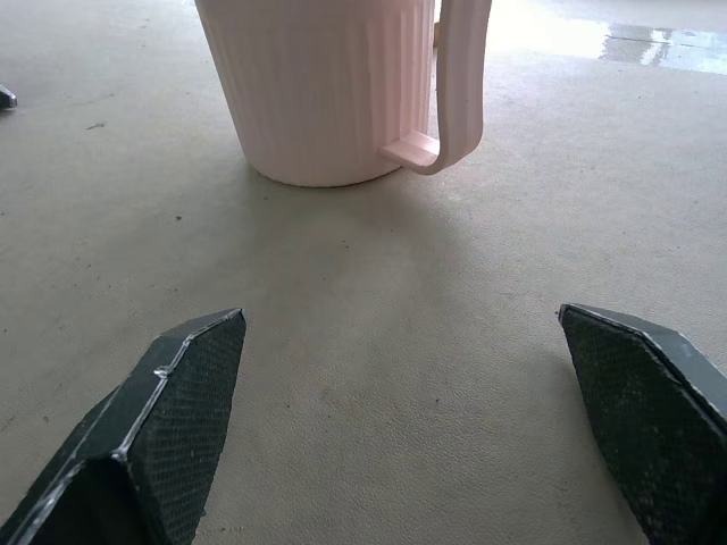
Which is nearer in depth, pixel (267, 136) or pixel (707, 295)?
Pixel (707, 295).

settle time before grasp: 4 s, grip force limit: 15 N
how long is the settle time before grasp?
4 s

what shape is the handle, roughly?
a squared-off loop with a rounded lower corner

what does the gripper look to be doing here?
probably approaching a mug to grasp it

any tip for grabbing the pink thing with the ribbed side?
Keep it upright and close the jaws gently on its handle or side, in case there's something inside.

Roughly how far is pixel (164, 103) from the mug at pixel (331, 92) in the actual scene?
132mm.

